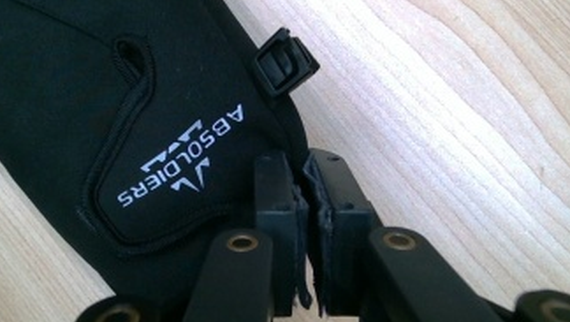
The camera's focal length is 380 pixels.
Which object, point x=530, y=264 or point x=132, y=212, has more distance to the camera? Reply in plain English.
Point x=530, y=264 is the farther one.

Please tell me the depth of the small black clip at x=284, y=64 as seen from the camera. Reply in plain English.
9.5 cm or so.

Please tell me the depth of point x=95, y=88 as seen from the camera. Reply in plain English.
Roughly 10.6 cm from the viewpoint.

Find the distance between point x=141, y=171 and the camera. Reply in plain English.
Maybe 10.0 cm.

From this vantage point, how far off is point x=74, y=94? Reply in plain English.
I'd say 10.7 cm.

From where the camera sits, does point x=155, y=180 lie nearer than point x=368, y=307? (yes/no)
no

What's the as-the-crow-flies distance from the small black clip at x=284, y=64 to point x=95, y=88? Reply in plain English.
Looks like 5.5 cm.

